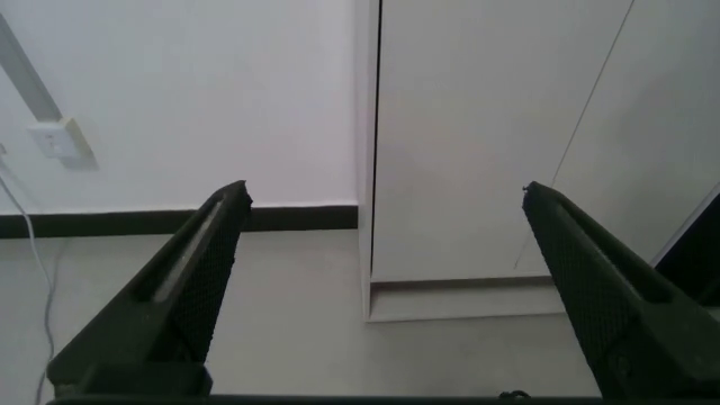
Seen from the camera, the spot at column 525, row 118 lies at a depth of 367 mm.
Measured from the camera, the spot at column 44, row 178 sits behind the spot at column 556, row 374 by 91 mm.
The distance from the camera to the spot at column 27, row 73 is 527 mm.
